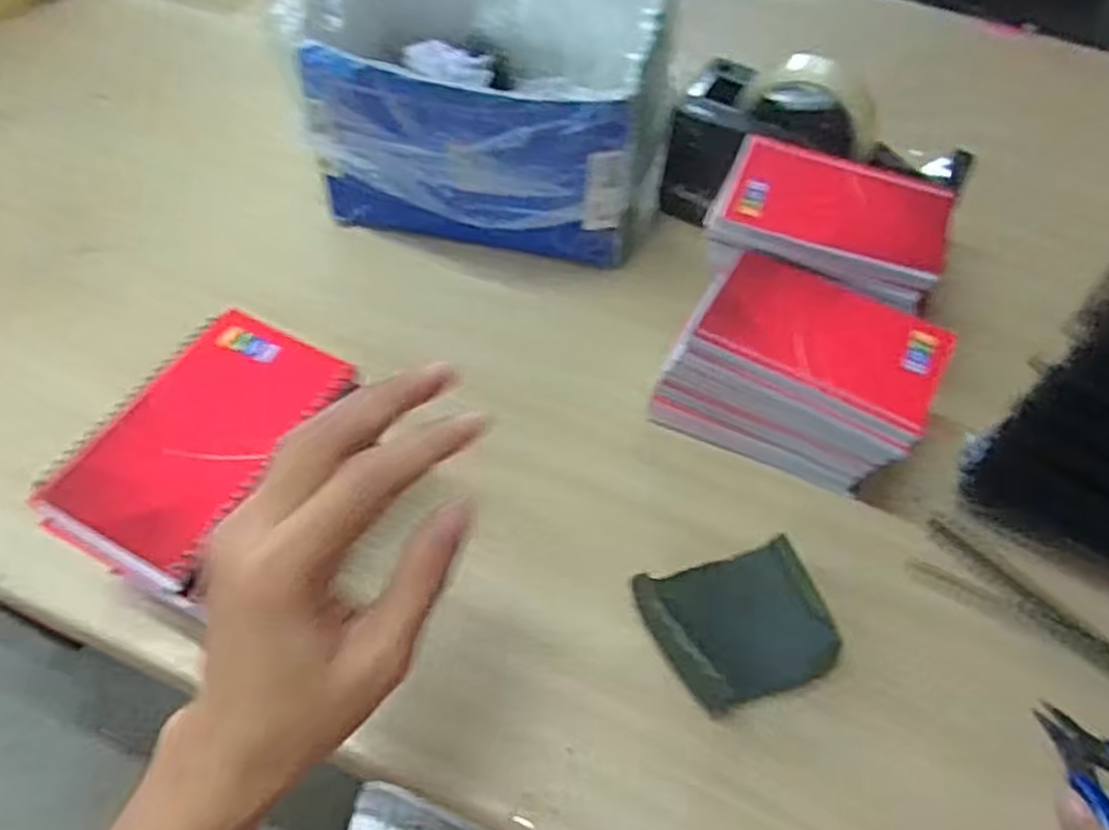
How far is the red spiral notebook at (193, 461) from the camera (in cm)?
38.2
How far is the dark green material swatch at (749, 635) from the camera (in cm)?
42.2
